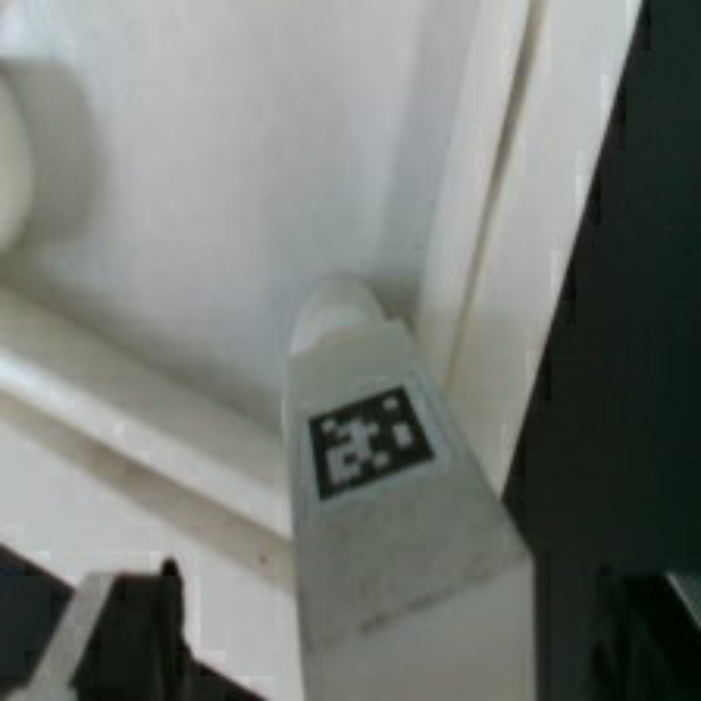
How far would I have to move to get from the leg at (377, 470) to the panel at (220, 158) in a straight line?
0.087 m
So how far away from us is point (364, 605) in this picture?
0.064 m
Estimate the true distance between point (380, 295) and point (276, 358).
0.034 m
